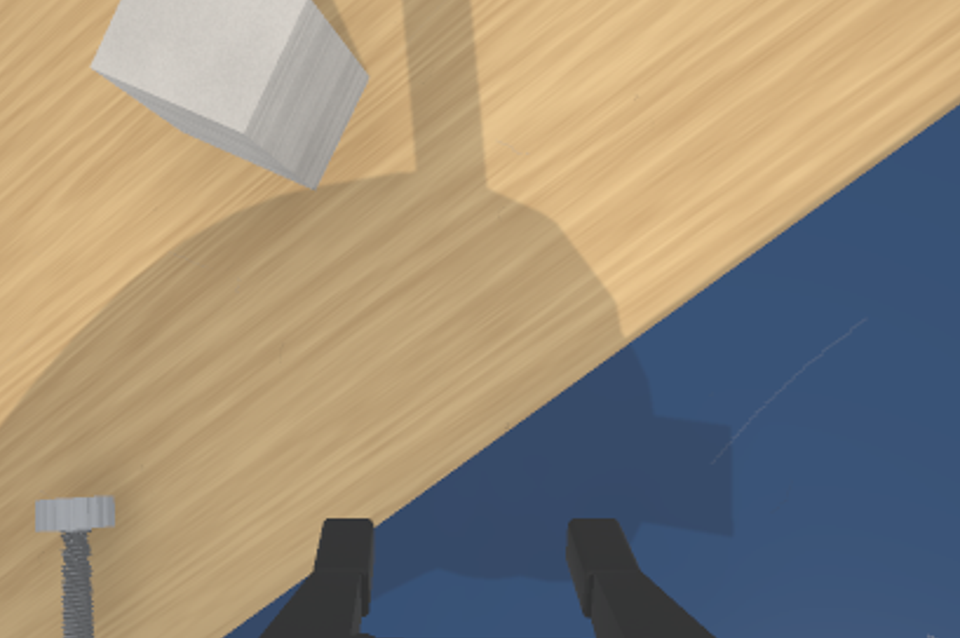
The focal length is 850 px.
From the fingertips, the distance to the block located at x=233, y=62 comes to 11.3 cm.
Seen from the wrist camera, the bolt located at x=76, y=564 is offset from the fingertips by 9.6 cm to the left.
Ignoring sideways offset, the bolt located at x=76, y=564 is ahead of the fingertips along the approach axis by 3.8 cm.
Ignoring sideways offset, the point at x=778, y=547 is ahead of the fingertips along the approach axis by 0.8 cm.
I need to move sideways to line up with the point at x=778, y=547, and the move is 6.4 cm to the right.
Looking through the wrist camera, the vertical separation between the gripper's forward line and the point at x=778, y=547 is 0.5 cm down.
